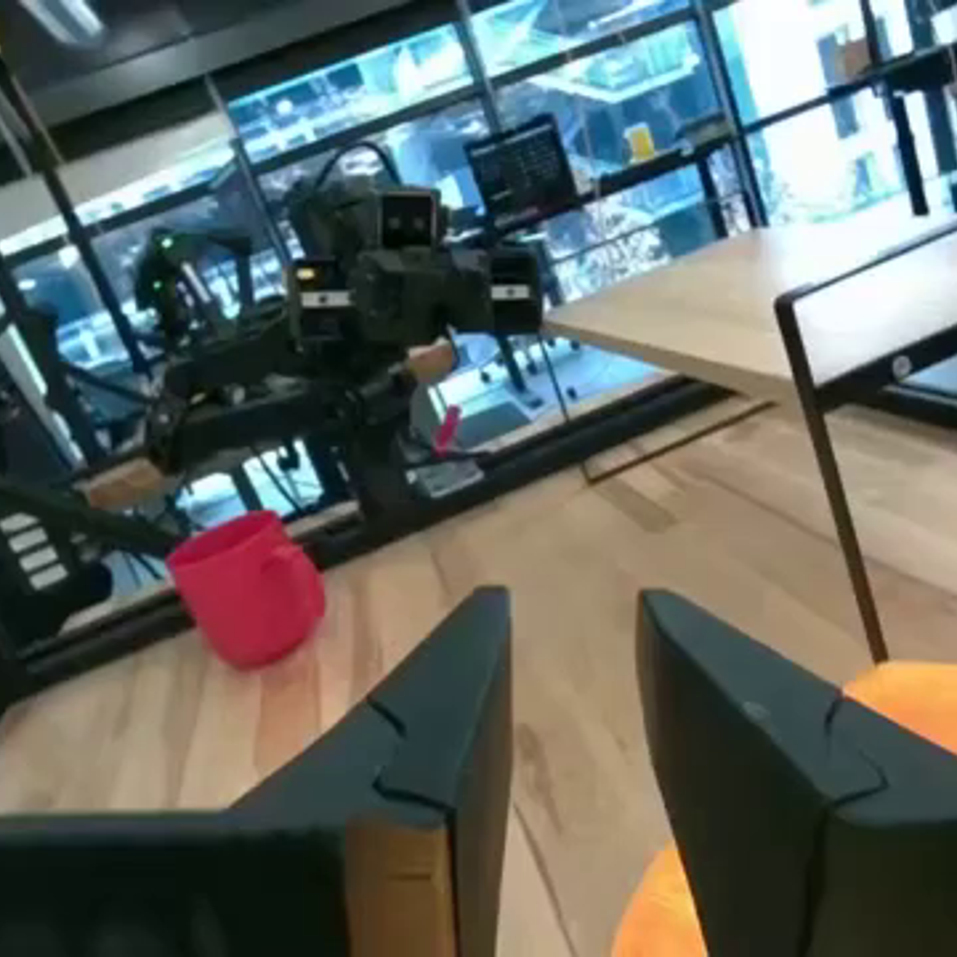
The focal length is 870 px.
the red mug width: 9.0cm
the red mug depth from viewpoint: 59.7cm
